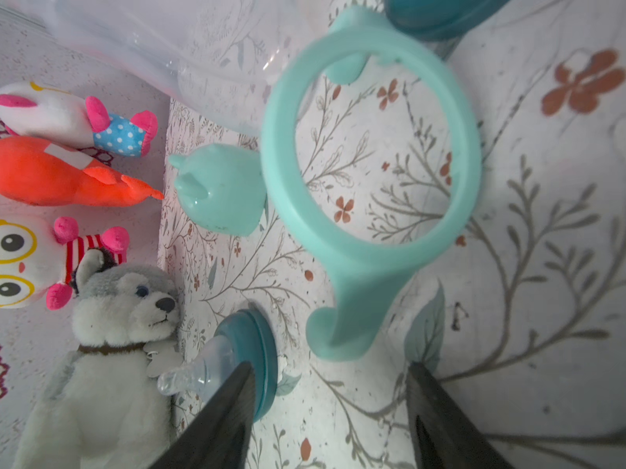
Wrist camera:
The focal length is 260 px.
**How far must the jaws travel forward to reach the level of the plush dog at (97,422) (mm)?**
92 mm

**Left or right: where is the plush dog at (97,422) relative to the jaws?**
Left

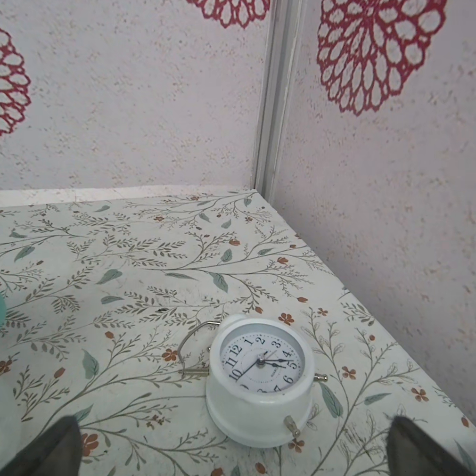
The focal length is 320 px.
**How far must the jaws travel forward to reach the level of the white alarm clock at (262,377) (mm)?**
115 mm

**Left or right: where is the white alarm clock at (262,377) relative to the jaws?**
Right

